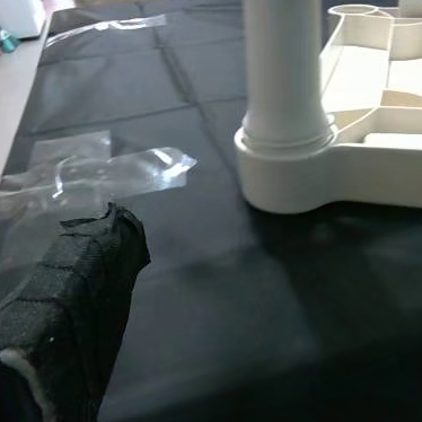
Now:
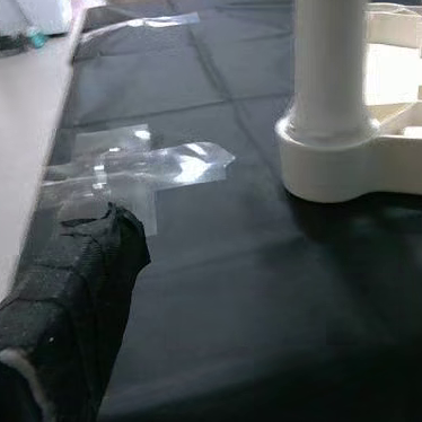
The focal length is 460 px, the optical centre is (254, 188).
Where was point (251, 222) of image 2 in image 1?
[210, 232]
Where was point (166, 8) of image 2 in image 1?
[134, 10]
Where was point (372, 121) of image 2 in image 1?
[333, 124]
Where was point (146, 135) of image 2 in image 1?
[107, 142]
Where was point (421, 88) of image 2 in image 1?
[385, 93]
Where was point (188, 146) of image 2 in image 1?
[150, 152]
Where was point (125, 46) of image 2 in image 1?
[90, 50]
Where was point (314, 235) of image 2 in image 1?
[274, 243]
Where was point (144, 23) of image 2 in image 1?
[111, 26]
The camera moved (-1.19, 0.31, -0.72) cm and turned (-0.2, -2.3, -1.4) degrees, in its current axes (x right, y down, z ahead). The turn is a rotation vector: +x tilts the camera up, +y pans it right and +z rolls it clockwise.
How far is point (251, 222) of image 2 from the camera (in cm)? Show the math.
Same point in image 1: (210, 232)
Lens distortion: small
With the camera's turn undone = (210, 232) rotated by (0.2, 2.3, 1.4) degrees = (228, 229)
Disparity in x = 228 - 251 = -23 px
Pixels from centre = 228 - 254 = -26 px
Depth = (focal length · move right - pixels from centre · move ahead) / disparity = (460 · (-1.19) - (-26) · (-0.72)) / (-23) = (-547.4 - 18.72) / (-23) = -566.12 / (-23) = 24.6 cm
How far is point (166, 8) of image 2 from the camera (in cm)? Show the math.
Same point in image 1: (134, 10)
Lens distortion: small
With the camera's turn undone = (134, 10) rotated by (0.2, 2.3, 1.4) degrees = (158, 7)
Disparity in x = 158 - 166 = -8 px, too small to triangulate
Depth by eye ≈ 75.3 cm
